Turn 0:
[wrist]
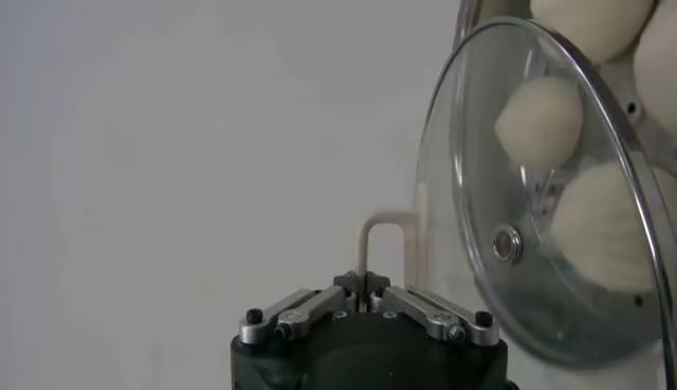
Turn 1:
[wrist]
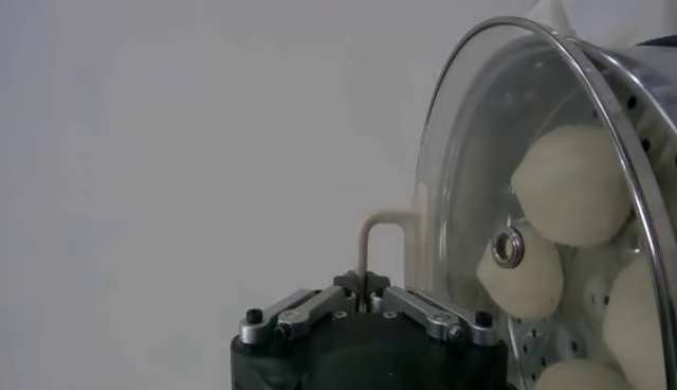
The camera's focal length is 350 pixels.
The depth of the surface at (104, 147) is 21.9 inches.
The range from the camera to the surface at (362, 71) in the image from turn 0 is 21.8 inches.
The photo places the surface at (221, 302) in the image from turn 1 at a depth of 20.9 inches.
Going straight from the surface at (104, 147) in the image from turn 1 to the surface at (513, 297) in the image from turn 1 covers 24.0 inches.
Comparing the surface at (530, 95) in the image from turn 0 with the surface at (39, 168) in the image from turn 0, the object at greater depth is the surface at (39, 168) in the image from turn 0.
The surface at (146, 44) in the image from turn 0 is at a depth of 22.3 inches.
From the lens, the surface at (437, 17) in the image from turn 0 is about 21.9 inches away.
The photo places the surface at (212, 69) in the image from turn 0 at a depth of 22.1 inches.
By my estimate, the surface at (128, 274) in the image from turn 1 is 21.2 inches from the camera.
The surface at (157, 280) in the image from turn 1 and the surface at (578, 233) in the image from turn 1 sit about 21.5 inches from each other.
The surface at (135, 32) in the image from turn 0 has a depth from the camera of 22.4 inches.
